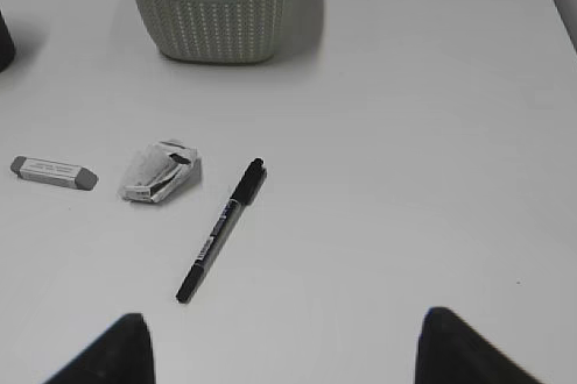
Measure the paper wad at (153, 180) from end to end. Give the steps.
Actual size ≈ 5.6 cm
Opposite edges: (142, 202), (175, 140)
Size in the image = √((175 - 142)² + (202 - 140)²) = 70 px
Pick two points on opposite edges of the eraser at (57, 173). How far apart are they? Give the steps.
Actual size ≈ 6.7 cm
Opposite edges: (10, 166), (97, 180)
Size in the image = √((97 - 10)² + (180 - 166)²) = 88 px
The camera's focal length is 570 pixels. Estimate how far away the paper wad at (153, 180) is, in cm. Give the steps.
Depth = focal length · actual size / size in the image = 570 · 5.6 / 70 = 45.6 cm
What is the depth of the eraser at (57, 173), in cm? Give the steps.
Depth = focal length · actual size / size in the image = 570 · 6.7 / 88 = 43.4 cm
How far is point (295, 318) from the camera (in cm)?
38.5
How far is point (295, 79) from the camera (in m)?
0.54
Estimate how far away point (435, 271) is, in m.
0.41
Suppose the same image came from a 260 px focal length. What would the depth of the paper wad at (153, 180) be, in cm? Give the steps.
Depth = focal length · actual size / size in the image = 260 · 5.6 / 70 = 20.8 cm
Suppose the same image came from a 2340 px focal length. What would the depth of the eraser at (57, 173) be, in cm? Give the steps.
Depth = focal length · actual size / size in the image = 2340 · 6.7 / 88 = 178.2 cm
